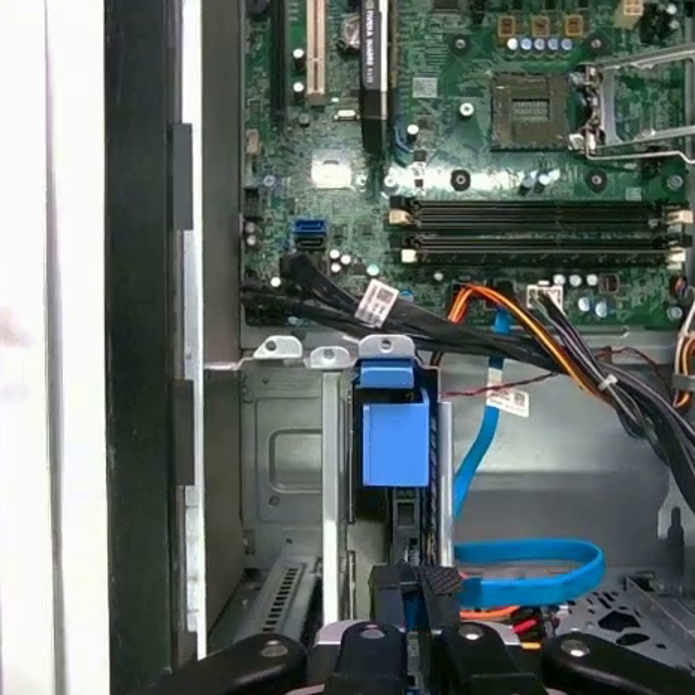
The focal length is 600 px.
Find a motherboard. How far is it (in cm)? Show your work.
Position in the image: (428, 135)
Edge pixels: (245, 164), (686, 164)
Size in the image = 686 - 245 = 441 px
Actual size ≈ 24.5 cm
Distance from the camera = focal length * actual size / size in the image = 600 * 24.5 / 441 = 33.3 cm
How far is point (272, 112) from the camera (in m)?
0.33
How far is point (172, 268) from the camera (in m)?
0.17
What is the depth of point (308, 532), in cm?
34.2
